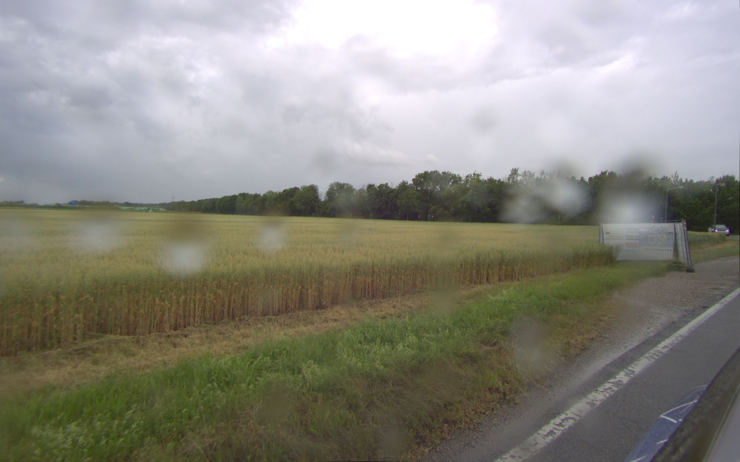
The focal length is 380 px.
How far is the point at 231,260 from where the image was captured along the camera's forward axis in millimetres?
7521

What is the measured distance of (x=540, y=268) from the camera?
13.6 m

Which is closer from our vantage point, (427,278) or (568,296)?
(568,296)

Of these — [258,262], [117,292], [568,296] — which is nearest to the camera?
[117,292]

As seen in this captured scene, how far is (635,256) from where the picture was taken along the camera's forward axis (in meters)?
18.3

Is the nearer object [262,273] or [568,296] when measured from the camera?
[262,273]

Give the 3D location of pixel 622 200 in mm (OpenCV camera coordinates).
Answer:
(52314, -5248, 77872)

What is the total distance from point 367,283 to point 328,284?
1.23 m

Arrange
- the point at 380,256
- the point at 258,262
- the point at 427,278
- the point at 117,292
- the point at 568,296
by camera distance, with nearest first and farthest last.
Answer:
the point at 117,292, the point at 258,262, the point at 568,296, the point at 380,256, the point at 427,278

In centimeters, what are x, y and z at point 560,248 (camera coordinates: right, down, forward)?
(746, 80, 1461)

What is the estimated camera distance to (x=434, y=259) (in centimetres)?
1001

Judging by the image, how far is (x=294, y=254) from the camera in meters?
8.95

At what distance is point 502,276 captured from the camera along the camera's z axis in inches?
474

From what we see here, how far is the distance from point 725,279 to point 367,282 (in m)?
11.3

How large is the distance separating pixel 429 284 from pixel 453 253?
1.33m

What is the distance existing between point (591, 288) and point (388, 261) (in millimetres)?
4700

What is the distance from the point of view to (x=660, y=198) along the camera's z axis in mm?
74295

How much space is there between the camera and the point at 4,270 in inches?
224

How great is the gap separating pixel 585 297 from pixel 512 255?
4259 mm

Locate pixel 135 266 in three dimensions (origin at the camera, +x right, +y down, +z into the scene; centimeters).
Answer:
(-373, 62, 623)

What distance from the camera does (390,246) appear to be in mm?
11432

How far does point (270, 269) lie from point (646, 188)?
9056cm

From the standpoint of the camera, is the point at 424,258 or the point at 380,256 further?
the point at 424,258
